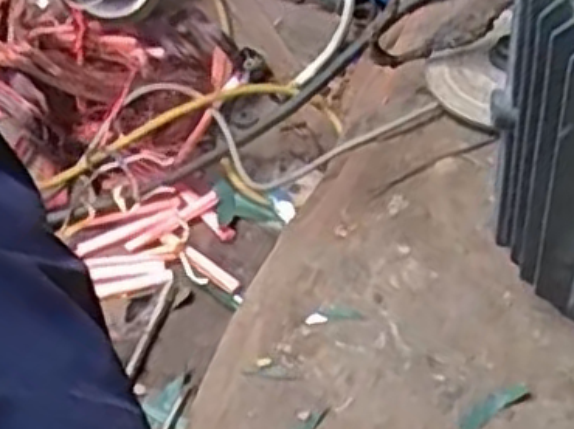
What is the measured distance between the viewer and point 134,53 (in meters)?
1.080

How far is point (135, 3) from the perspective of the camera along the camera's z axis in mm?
1116

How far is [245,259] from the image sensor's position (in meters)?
0.954

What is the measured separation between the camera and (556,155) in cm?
56.8

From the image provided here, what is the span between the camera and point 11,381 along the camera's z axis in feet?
0.998

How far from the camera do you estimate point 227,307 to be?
922 millimetres

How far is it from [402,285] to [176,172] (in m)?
0.357

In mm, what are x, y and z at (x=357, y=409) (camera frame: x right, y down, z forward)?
(47, 129, 655)

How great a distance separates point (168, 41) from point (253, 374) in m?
0.504

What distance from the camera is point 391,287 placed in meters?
0.719

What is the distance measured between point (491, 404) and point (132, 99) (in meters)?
0.525

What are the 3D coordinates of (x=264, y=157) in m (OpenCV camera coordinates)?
(-0.022, -0.061, 1.052)

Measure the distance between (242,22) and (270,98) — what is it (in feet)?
0.537

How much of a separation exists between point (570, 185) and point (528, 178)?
4.3 centimetres

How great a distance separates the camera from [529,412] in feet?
2.108

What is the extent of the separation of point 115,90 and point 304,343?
41.1cm

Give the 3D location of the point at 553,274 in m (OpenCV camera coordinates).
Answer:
(0.183, 0.042, 0.662)

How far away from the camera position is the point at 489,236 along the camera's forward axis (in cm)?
74.8
